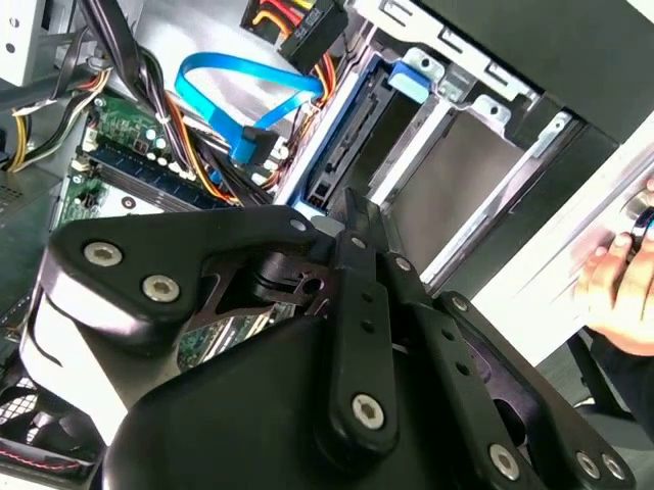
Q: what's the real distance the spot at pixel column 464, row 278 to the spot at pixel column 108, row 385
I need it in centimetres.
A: 16.2 centimetres
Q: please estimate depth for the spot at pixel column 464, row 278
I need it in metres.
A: 0.192 metres
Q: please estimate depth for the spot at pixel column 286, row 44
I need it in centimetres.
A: 12.8 centimetres
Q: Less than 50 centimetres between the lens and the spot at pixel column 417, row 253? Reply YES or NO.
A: YES
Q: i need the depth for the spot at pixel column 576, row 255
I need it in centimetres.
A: 39.2 centimetres
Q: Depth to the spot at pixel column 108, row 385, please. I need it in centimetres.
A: 6.6 centimetres
